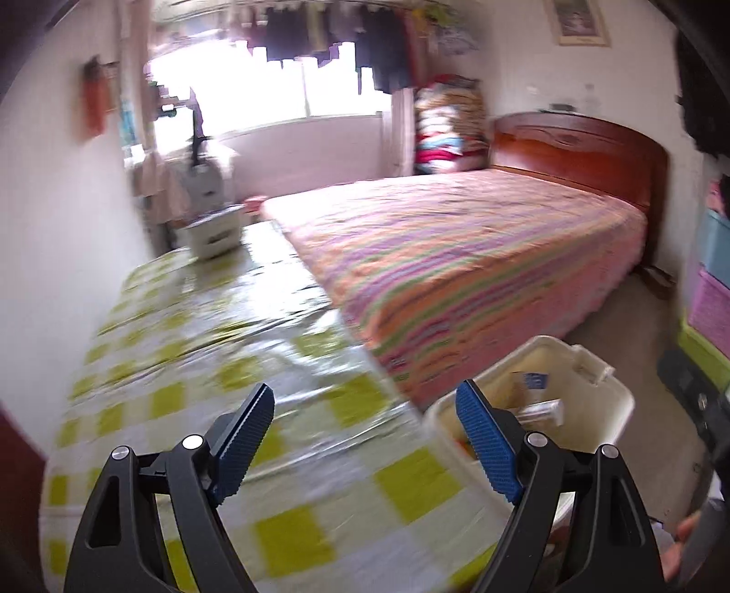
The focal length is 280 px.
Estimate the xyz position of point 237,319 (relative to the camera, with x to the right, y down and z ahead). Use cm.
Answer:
(-21.5, 1.7, 44.1)

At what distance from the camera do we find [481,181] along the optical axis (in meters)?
1.511

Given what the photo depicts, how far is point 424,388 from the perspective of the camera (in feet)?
1.638

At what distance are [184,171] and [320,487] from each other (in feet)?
7.196

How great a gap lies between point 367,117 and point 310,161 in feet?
2.733

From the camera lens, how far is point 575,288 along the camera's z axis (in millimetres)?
716

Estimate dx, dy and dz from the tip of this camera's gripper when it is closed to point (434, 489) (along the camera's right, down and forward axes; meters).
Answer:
(0.057, 0.112, 0.058)

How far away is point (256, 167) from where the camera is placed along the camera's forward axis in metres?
2.342

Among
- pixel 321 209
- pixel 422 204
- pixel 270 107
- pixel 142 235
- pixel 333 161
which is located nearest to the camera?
pixel 422 204

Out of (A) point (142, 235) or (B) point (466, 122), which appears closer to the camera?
(A) point (142, 235)

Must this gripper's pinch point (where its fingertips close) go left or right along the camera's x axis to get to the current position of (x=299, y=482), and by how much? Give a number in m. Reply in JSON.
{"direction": "left", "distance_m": 0.056}

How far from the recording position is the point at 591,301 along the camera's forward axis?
0.843 metres

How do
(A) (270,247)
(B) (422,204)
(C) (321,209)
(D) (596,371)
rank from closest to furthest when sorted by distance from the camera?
(D) (596,371)
(A) (270,247)
(B) (422,204)
(C) (321,209)

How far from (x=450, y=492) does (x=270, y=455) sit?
165 millimetres

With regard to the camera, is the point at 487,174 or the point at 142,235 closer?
the point at 142,235

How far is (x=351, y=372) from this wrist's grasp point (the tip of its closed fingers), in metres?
0.190

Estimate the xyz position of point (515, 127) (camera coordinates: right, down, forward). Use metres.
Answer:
(1.365, -1.643, 1.862)

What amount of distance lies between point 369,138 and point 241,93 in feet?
4.866

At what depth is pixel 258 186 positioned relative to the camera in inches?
96.26

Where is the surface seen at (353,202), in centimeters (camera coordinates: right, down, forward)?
(-4.5, -43.8, 108.9)

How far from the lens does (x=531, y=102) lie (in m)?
1.610

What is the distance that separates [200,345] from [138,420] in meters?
0.164

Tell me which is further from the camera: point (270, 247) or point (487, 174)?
point (487, 174)

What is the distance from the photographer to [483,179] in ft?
5.285

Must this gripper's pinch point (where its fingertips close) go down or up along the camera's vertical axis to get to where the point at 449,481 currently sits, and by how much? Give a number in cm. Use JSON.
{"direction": "down", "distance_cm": 10.7}

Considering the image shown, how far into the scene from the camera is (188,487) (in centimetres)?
5.1

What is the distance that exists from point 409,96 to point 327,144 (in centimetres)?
104.3
